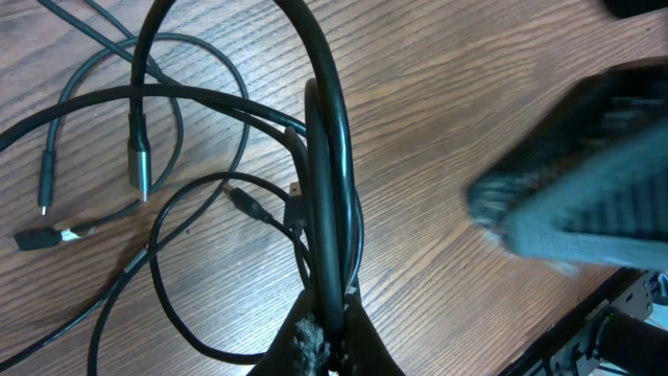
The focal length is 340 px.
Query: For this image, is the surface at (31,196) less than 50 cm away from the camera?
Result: Yes.
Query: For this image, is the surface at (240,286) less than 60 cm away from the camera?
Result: Yes.
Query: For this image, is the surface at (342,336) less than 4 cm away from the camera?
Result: No.
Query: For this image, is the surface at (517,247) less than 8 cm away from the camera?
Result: No.
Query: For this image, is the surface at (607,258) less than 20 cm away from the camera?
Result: Yes.
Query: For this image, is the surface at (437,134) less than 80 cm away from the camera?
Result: Yes.
